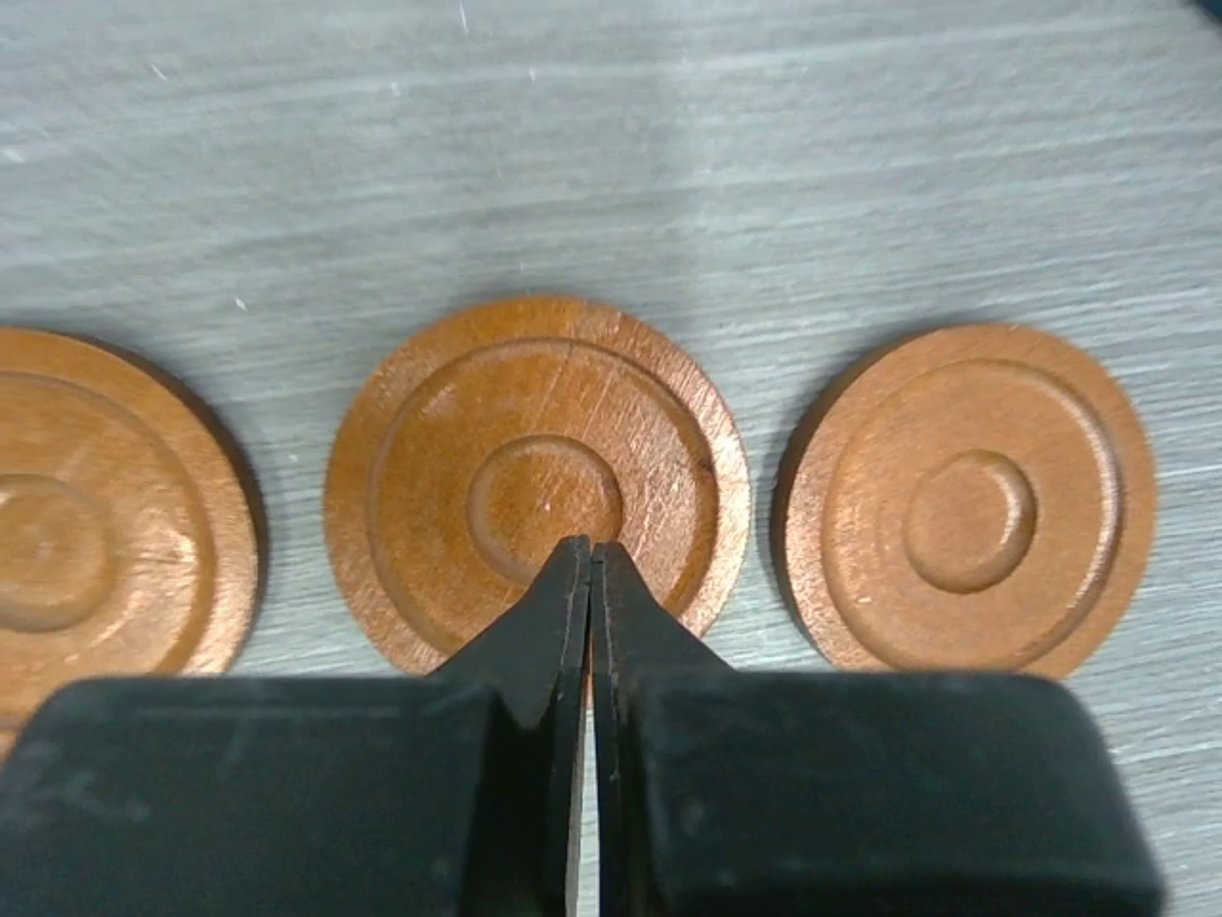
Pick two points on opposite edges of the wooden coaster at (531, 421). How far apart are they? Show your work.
Actual size ≈ 10.7 cm
Edge pixels: (324, 505), (741, 447)
Size in pixels = √((741 - 324)² + (505 - 447)²) = 421 px
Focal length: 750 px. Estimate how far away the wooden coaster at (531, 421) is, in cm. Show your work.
Depth = focal length × actual size / size in pixels = 750 × 10.7 / 421 = 19.1 cm
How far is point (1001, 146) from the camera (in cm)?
20.1
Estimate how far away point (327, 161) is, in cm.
18.4
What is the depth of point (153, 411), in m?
0.178
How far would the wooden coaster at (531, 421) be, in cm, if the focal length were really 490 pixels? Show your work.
Depth = focal length × actual size / size in pixels = 490 × 10.7 / 421 = 12.5 cm
